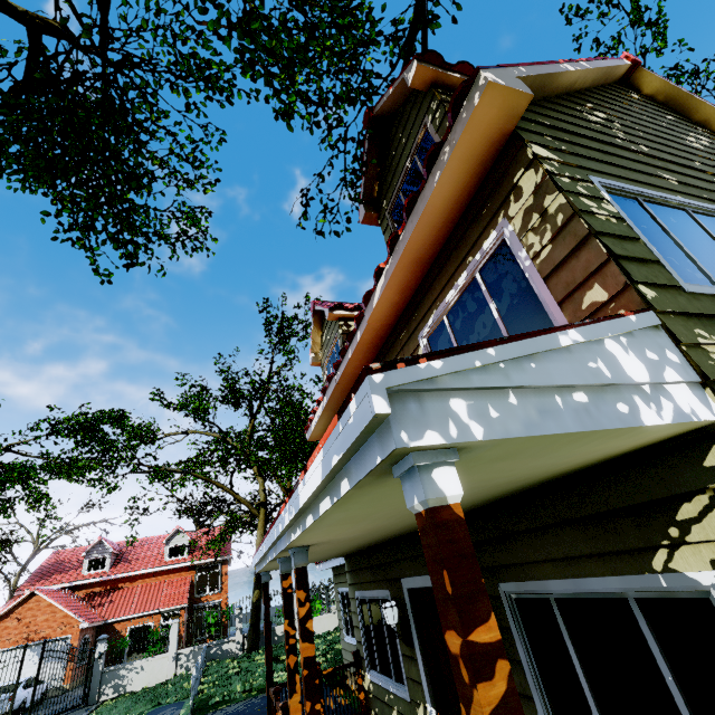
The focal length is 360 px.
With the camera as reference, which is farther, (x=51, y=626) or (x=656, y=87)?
(x=51, y=626)

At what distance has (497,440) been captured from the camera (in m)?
1.43

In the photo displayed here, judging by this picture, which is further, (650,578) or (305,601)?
(305,601)

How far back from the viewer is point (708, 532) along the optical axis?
78.2 inches

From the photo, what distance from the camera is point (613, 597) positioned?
250cm

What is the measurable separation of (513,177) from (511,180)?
3cm

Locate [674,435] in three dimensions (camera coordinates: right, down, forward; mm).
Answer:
(1838, 450, 2074)

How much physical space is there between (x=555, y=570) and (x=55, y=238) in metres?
7.36

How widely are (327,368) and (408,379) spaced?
8.51m

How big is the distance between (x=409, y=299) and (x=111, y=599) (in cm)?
3684

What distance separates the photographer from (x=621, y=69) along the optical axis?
19.3 feet

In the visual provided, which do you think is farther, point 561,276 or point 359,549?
point 359,549

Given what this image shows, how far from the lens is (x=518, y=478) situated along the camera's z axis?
2.46 meters

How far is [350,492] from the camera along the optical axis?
1.79 m

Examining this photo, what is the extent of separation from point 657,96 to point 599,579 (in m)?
8.08

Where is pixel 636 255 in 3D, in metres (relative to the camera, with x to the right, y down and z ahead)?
(2.03, -0.75, 2.61)

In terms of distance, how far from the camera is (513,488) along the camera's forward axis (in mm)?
2893

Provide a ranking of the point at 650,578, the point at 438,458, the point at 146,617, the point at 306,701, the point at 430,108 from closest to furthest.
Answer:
the point at 438,458, the point at 650,578, the point at 306,701, the point at 430,108, the point at 146,617

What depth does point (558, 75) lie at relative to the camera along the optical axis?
4.04 m

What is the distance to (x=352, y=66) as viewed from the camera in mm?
5961

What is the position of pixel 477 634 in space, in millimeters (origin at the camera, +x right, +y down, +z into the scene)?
(372, 857, 1108)

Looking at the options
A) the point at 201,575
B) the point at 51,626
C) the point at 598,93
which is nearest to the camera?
the point at 598,93

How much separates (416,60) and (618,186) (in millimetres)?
3047
